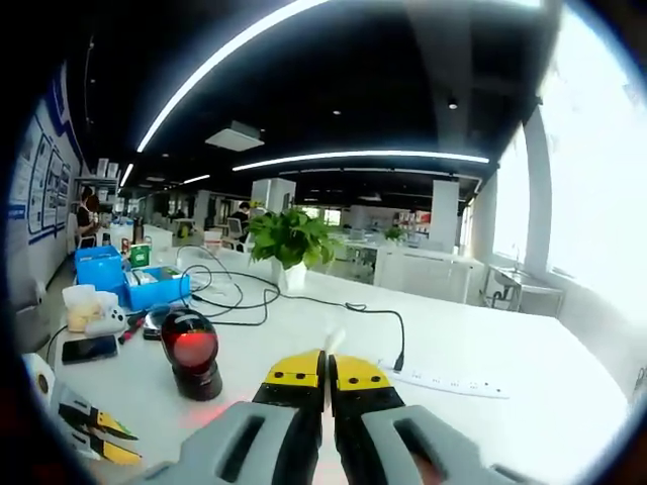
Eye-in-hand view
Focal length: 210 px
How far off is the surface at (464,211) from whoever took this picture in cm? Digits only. 483.4
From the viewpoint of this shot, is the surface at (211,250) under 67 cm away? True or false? False
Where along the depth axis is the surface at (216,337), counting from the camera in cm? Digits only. 25.7
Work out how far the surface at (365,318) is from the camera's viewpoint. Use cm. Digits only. 61.5
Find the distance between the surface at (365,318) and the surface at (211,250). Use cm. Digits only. 99.8
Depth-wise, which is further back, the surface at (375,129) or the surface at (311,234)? surface at (375,129)
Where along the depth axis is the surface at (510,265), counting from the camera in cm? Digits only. 210.4
